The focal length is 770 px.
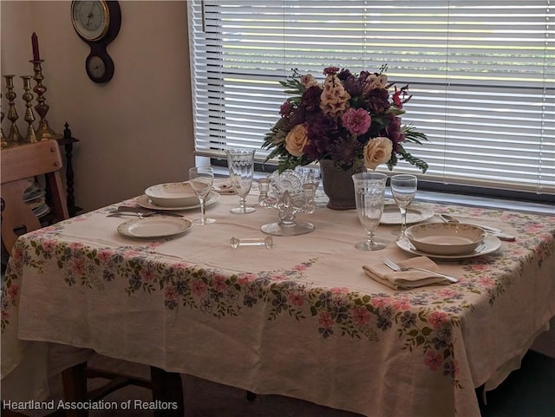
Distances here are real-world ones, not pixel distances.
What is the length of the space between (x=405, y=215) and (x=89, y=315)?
32.8 inches

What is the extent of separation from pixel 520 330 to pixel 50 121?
265cm

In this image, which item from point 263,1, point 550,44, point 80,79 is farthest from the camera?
point 80,79

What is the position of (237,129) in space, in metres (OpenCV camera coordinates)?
(-0.17, -0.32, 3.13)

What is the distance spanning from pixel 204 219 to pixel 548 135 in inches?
45.3

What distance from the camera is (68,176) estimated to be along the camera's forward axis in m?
3.52

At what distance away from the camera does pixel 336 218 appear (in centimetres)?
210

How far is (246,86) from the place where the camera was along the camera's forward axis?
3.06m

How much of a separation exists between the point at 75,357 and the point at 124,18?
1.64 m

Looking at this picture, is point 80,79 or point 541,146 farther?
point 80,79

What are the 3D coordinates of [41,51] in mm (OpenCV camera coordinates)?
(-1113, -739, 3605)

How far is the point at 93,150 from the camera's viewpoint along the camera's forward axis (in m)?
3.58

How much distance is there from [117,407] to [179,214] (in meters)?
0.83

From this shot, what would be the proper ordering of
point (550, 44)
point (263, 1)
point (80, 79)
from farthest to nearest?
point (80, 79), point (263, 1), point (550, 44)

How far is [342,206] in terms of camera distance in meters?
2.18

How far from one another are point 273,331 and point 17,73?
2.44 m

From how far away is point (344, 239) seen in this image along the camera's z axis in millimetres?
1909

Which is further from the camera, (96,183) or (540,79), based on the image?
(96,183)

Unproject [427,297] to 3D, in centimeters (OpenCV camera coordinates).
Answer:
(30, 18, 151)

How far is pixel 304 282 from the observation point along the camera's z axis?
5.34ft

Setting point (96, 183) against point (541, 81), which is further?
point (96, 183)

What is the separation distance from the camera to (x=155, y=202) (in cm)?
224

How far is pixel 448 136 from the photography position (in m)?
2.63
